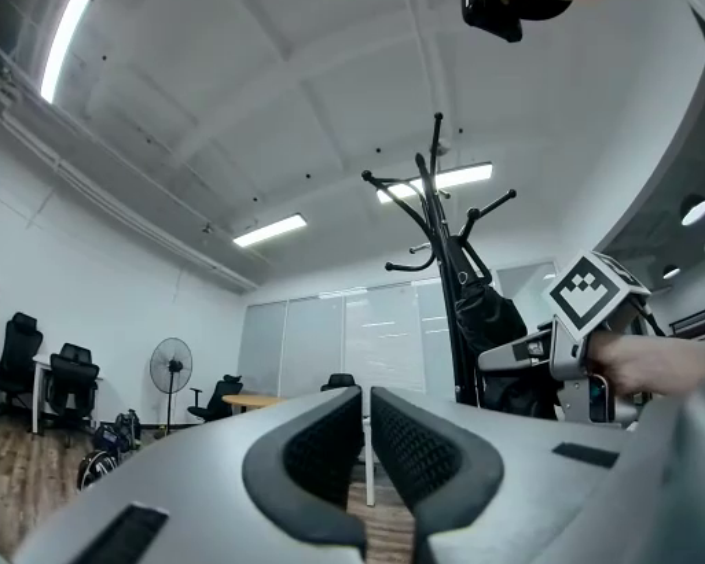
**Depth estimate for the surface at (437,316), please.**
Its depth is about 2.747 meters.

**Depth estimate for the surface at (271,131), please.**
Its depth is about 2.376 meters.

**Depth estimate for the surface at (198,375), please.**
Its depth is about 3.065 meters.

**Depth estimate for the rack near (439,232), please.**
Its depth is about 0.459 meters.

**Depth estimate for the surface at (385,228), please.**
Its depth is about 3.609 meters.

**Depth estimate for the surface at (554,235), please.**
Its depth is about 2.391 meters.

